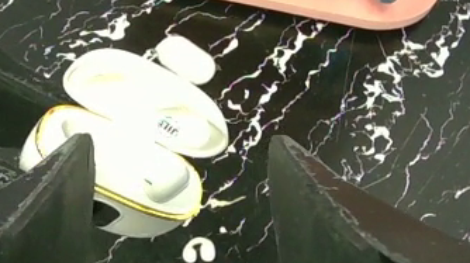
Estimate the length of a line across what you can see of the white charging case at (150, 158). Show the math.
Physical size ≈ 4.8 cm
Opposite edges: (59, 105), (202, 188)
Size in pixels = √((202 - 59)² + (188 - 105)²) = 165 px
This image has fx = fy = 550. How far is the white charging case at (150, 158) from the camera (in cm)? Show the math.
Depth = focal length × physical size / size in pixels = 550 × 4.8 / 165 = 16.0 cm
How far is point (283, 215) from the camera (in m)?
0.124
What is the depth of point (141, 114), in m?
0.164
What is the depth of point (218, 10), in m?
0.644
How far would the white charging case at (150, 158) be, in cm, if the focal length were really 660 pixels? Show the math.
Depth = focal length × physical size / size in pixels = 660 × 4.8 / 165 = 19.2 cm
